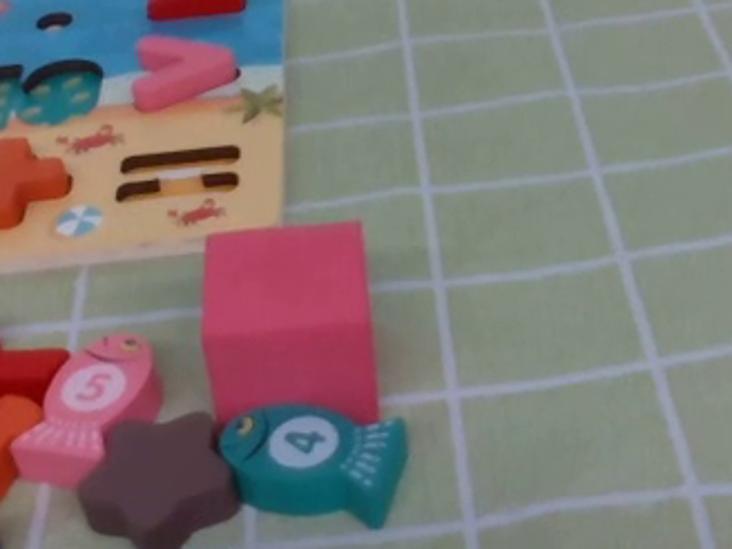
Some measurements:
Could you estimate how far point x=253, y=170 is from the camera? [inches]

Point x=253, y=170 sits about 15.8 inches away.

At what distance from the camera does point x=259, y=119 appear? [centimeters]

42.2 centimeters.

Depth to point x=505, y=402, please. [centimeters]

Estimated at 32.6 centimeters.

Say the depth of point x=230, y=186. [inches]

Depth: 15.6 inches.

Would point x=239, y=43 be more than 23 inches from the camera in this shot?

Nope.

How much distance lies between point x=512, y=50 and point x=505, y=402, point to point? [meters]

0.165 meters or so.

